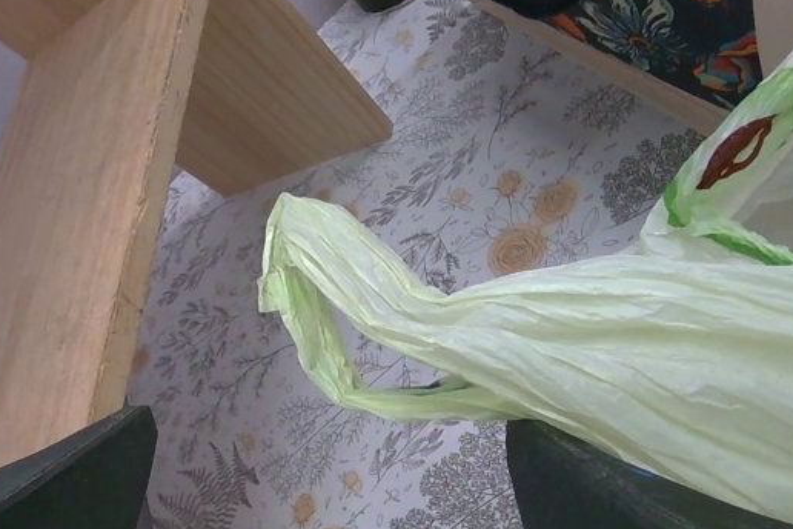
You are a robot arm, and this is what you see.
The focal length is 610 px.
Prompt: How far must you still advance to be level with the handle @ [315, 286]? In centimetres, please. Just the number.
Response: 2.1

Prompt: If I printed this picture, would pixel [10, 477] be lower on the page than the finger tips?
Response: yes

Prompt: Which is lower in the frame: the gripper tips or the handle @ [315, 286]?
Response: the gripper tips

